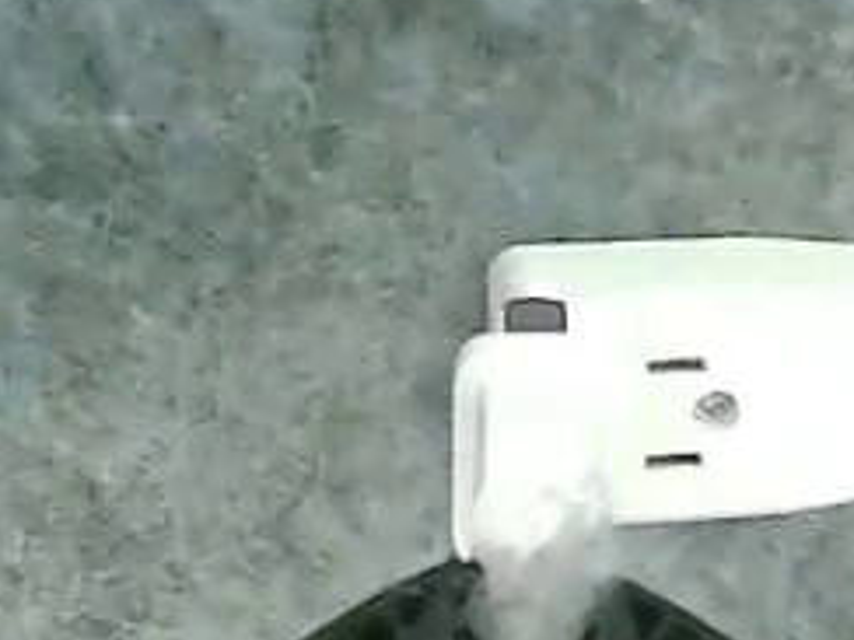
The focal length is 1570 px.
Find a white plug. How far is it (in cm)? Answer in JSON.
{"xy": [656, 382], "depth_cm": 17.8}
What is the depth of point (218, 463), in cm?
20.1
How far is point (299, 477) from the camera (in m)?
0.203
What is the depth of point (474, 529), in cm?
14.2
